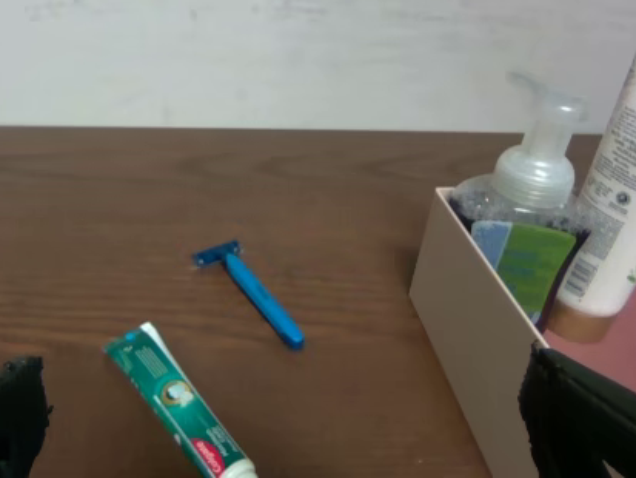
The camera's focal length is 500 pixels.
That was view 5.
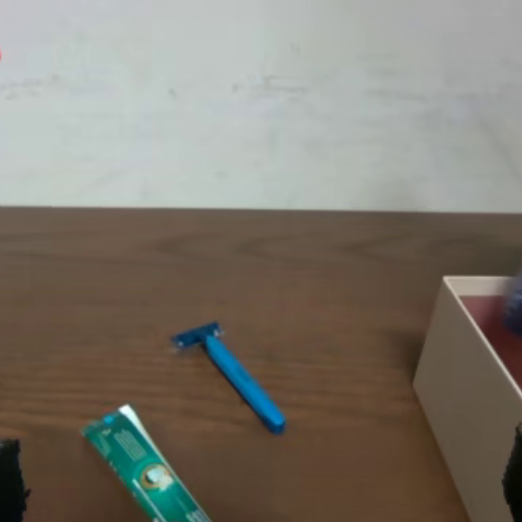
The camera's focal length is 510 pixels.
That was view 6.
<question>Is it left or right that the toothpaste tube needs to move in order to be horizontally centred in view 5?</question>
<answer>right</answer>
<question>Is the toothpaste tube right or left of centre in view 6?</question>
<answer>left</answer>
